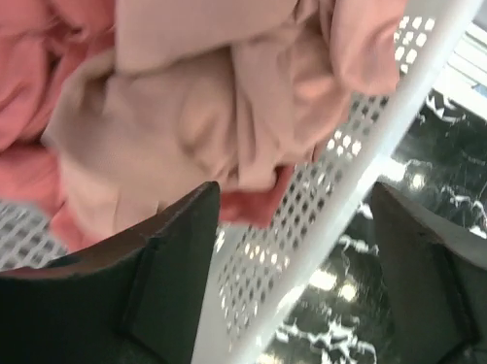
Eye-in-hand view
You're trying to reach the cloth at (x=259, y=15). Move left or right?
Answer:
left
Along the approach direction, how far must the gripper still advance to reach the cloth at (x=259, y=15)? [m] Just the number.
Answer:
0.074
